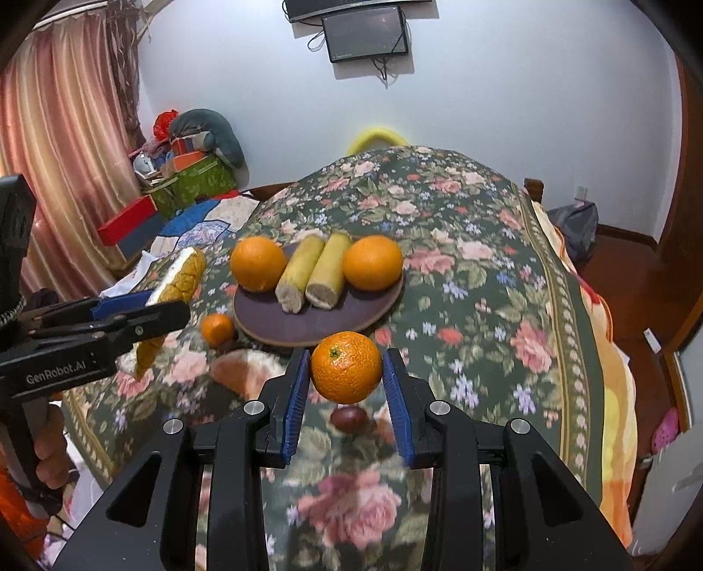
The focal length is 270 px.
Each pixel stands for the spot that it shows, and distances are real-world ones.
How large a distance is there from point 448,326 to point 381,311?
0.07 metres

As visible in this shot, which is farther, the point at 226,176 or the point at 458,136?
the point at 226,176

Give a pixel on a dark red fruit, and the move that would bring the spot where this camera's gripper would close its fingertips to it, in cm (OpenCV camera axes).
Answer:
[347, 419], offset (0.2, 5.3, 4.6)

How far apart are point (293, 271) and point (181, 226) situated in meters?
0.89

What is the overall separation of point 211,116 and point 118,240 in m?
0.97

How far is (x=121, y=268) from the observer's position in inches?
33.53

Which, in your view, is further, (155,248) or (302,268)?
(155,248)

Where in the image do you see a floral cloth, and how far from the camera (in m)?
(483,281), 0.279 m

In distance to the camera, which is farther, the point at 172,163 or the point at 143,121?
the point at 143,121

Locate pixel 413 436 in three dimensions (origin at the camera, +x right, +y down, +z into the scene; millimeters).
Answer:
(20, 41, 68)

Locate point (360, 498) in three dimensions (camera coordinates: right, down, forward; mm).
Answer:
(11, 133, 137)

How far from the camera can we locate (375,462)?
0.16 metres

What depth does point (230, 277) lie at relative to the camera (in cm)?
34.9

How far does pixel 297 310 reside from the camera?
27.9 cm

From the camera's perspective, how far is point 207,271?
0.36 m

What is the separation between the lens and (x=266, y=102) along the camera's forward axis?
1260 millimetres

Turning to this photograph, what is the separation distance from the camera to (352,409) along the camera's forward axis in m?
0.18

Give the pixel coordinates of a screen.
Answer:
(364, 37)

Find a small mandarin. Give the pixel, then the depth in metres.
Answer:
(217, 330), 0.253 metres

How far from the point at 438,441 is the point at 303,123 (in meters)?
1.62

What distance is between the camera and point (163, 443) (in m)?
0.05
